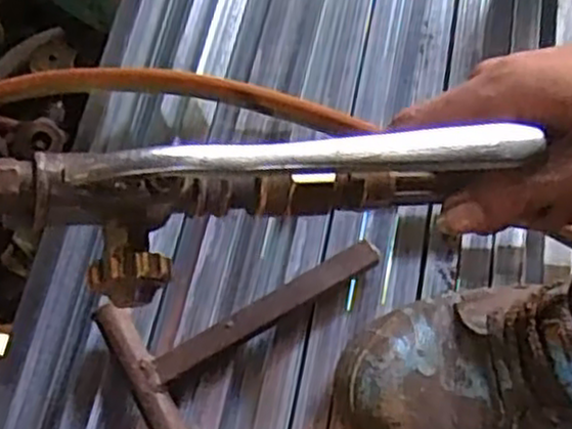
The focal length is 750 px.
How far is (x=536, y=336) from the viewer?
0.493 m

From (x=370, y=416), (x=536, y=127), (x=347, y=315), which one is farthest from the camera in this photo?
(x=347, y=315)

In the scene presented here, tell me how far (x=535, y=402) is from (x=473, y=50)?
12.54 inches

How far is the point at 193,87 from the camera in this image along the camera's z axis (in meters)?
0.607

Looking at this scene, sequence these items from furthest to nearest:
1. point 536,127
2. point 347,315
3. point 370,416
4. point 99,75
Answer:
point 99,75 > point 347,315 > point 370,416 > point 536,127

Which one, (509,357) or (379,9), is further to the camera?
(379,9)

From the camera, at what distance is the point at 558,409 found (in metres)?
0.487

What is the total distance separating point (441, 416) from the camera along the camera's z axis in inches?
19.92

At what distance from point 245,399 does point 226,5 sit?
0.336 metres

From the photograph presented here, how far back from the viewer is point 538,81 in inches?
11.26

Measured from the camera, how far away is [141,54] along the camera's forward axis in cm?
71.5

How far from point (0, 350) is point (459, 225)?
0.501 meters

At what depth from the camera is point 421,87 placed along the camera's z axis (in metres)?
0.635

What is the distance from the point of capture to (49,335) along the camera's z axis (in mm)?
599

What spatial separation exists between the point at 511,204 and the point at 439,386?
0.243 meters

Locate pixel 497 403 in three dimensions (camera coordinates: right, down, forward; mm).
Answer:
(144, 128, 510)

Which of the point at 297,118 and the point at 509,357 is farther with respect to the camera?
the point at 297,118

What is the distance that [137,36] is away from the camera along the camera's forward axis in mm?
714

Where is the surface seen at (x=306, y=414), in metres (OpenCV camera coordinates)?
(0.015, 0.143, 0.543)

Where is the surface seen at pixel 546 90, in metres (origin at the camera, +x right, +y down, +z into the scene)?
(0.100, -0.047, 0.285)

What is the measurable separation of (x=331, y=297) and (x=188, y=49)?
26.4cm

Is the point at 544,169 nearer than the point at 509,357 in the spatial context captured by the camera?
Yes

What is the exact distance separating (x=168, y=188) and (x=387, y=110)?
1.300 feet
